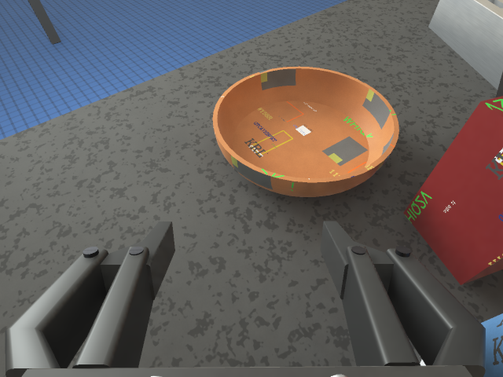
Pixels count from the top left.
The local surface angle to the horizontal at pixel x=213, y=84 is 0°.
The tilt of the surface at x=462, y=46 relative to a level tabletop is 90°.
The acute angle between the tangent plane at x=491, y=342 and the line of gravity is 0°.
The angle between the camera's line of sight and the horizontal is 51°.
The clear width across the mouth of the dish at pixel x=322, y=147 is 0.12 m.
